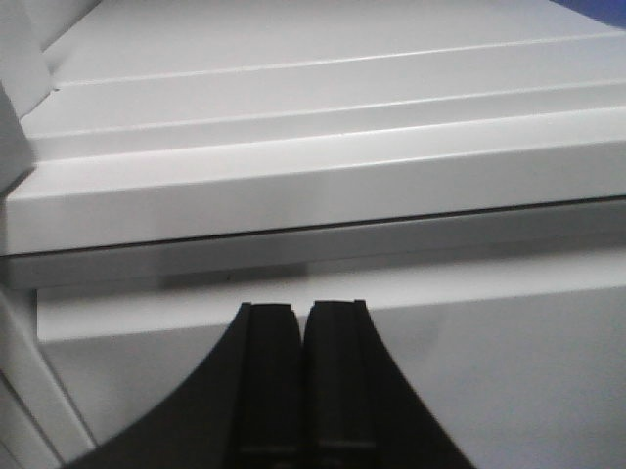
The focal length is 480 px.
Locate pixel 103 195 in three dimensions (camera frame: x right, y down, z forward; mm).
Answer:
(-68, -6, 166)

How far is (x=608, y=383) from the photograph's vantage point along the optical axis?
0.240 m

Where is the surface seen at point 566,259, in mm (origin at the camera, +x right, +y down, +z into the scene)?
(112, 20, 205)

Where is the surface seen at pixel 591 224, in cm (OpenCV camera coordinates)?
(11.1, 0.4, 18.8)

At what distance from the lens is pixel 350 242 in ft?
0.608

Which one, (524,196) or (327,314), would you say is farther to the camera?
(524,196)

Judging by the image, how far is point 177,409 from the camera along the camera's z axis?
0.076 m

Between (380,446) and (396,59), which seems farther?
(396,59)

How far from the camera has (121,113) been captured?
0.195 m

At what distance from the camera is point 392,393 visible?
0.279 feet

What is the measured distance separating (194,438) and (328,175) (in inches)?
4.44

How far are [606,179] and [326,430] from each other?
15.3 centimetres

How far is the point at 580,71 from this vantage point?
201 millimetres

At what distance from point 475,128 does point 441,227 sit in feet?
0.129

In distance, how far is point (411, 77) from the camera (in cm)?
21.0

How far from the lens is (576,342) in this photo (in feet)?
0.728

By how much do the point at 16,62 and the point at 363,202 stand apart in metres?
0.149

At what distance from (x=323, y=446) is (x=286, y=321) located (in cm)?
3.8

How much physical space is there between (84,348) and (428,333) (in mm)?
148

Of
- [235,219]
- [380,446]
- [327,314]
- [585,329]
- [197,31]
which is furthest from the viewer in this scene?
[197,31]

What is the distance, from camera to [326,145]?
18.1 cm

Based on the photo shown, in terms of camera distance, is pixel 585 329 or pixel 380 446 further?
pixel 585 329

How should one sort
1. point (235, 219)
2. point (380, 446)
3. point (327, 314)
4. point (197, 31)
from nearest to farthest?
point (380, 446) < point (327, 314) < point (235, 219) < point (197, 31)
